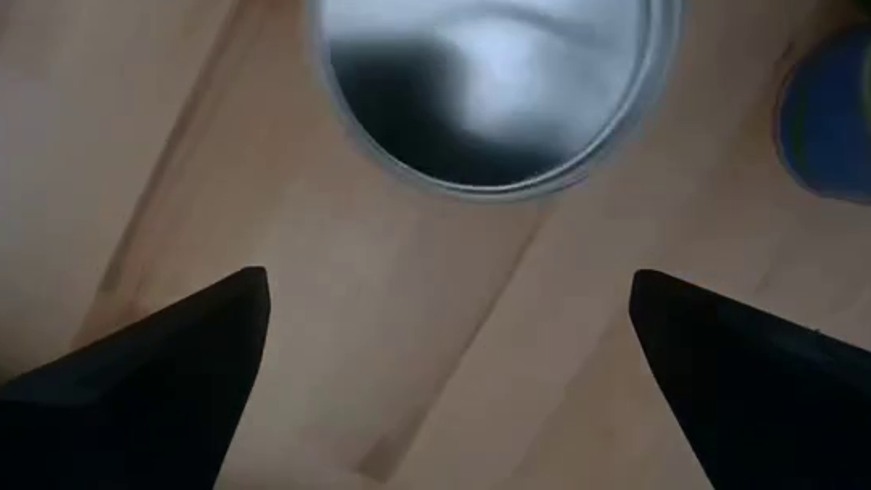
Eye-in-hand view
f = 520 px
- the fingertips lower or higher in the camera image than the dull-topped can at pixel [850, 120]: lower
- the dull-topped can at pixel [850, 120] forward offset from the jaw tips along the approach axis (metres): 0.067
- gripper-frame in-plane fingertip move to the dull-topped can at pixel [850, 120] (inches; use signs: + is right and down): 5.1, -1.0
